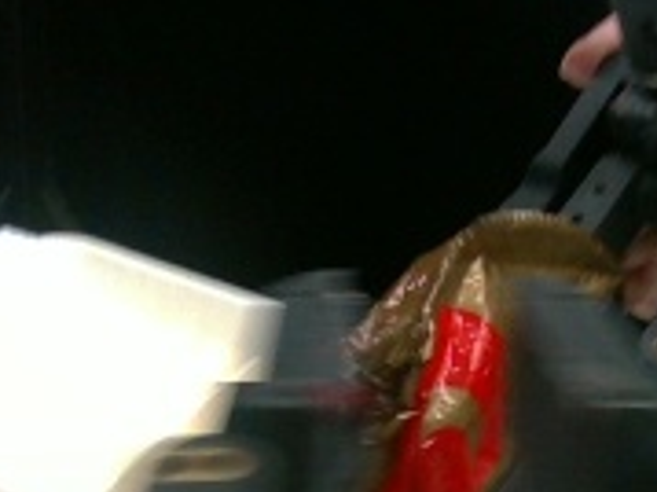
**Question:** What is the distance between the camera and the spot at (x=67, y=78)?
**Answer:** ~111.9 centimetres

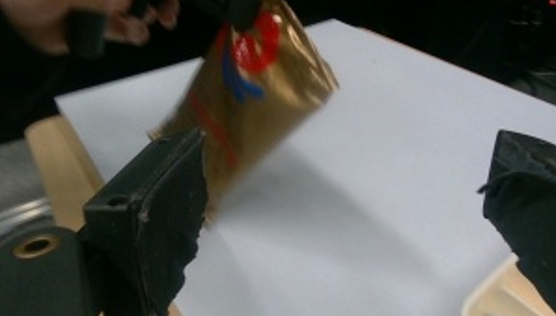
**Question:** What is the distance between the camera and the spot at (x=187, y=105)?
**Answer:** ~31.9 centimetres

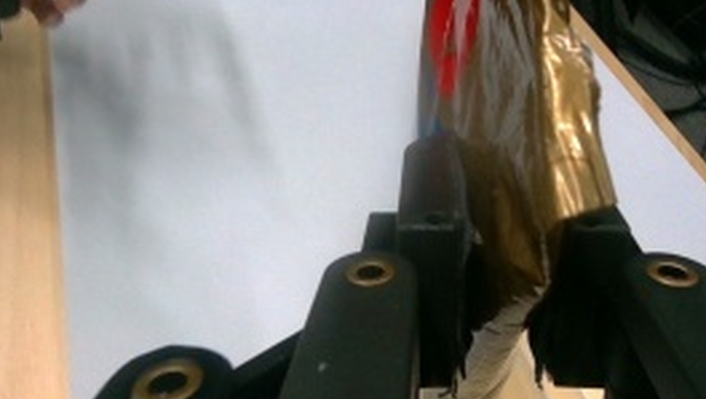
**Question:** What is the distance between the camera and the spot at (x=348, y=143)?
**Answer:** ~46.9 centimetres

